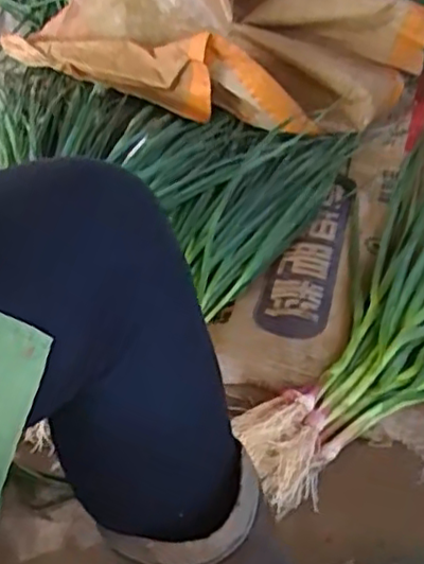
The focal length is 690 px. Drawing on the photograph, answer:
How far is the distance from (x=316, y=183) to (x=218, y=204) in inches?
6.15

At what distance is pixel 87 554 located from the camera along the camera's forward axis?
680 millimetres

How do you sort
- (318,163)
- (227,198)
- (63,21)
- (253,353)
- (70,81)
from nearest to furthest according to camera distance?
1. (253,353)
2. (227,198)
3. (318,163)
4. (70,81)
5. (63,21)

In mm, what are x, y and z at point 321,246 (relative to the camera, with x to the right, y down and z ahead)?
(147, -48, 925)

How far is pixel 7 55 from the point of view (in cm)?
124.9

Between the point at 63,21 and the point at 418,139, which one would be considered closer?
the point at 418,139

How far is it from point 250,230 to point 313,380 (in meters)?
0.231

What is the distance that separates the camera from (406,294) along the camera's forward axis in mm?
800

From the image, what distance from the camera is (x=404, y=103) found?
3.778ft

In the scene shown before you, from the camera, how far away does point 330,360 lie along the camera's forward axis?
0.783 meters

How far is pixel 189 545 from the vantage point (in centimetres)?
44.4

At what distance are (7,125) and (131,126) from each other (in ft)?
0.606

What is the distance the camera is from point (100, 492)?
1.528 feet

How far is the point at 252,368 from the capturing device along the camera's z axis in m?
0.783

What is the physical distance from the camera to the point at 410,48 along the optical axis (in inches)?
45.95

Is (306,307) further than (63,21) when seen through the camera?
No

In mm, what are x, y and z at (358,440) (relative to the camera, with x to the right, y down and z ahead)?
(157, 169, 748)

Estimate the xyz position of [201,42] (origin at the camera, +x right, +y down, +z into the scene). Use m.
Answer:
(-0.015, -0.346, 0.982)

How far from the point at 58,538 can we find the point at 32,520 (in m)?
0.034

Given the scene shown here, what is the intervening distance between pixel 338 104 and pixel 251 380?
50.8cm

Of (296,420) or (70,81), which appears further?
(70,81)

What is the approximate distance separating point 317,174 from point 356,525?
482mm

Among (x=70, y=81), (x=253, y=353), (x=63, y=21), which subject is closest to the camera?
(x=253, y=353)
